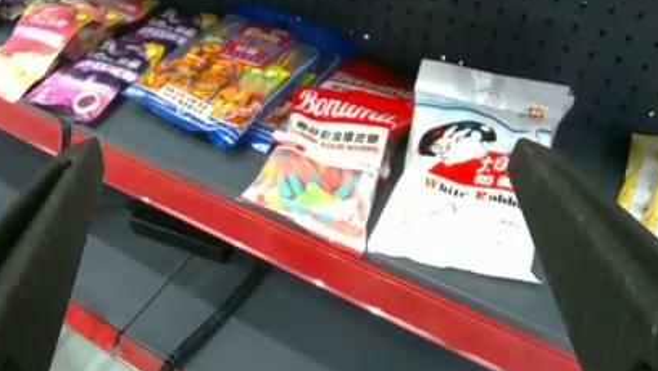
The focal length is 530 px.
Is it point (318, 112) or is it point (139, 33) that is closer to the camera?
point (318, 112)

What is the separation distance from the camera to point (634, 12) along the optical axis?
1.789 feet

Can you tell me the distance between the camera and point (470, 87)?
1.845 ft

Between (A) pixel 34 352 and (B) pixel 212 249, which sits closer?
(A) pixel 34 352

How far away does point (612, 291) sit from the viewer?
0.10m

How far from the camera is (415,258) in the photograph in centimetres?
47.8

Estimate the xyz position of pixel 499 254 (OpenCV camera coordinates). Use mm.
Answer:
(143, 59, 475)

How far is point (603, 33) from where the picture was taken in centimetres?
56.9

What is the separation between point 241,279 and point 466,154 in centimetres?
53.1

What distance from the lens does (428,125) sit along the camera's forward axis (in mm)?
537

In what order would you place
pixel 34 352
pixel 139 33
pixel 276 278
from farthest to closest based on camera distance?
pixel 276 278 > pixel 139 33 > pixel 34 352

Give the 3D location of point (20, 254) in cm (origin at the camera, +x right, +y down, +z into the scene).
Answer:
(-5.2, 1.2, 8.4)

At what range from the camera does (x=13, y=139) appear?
1111 mm

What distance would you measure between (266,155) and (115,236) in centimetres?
54.4

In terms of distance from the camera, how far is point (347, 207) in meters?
0.50

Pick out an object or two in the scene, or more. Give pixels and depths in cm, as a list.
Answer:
- red-and-white gummy bag (324, 168): 51.9 cm
- white candy bag (468, 176): 50.5 cm

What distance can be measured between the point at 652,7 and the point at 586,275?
0.54 metres

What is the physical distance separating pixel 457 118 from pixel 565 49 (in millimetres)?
154
